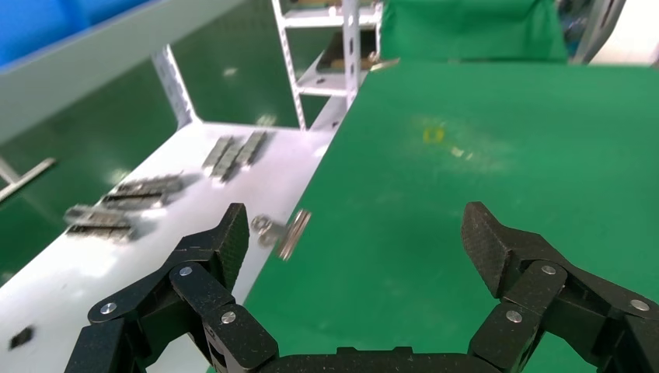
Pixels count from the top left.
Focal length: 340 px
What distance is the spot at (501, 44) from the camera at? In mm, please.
Along the camera's viewing axis, the spot at (501, 44) is 1197 millimetres out.
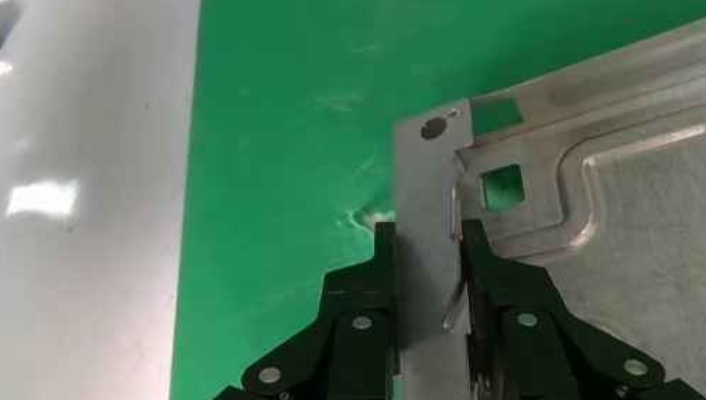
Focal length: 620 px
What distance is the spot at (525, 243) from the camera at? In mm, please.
Along the camera's viewing axis, the spot at (525, 243) is 178 millimetres out.
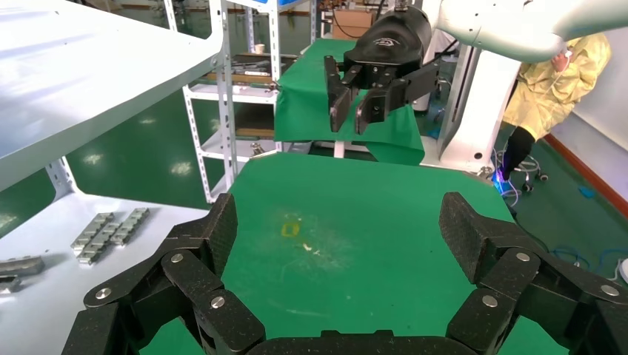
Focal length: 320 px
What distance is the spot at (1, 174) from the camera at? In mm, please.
Along the camera's viewing axis, the spot at (1, 174) is 259 millimetres out.
